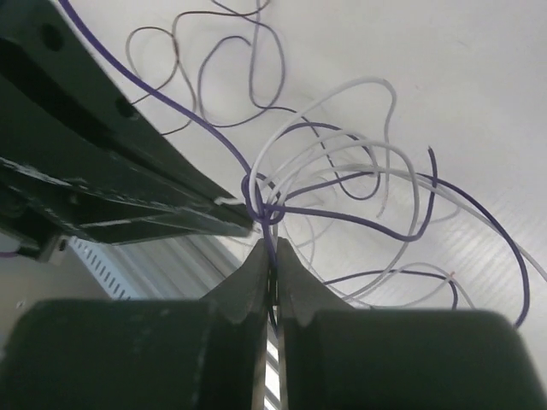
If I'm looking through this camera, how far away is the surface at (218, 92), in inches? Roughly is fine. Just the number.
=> 14
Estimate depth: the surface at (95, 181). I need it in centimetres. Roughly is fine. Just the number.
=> 12
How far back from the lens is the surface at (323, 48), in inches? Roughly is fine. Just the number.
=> 12
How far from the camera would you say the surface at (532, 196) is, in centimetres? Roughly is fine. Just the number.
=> 25
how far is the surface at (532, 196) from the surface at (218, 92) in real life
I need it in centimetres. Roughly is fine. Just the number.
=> 30
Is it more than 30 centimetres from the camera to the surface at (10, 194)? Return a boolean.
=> False
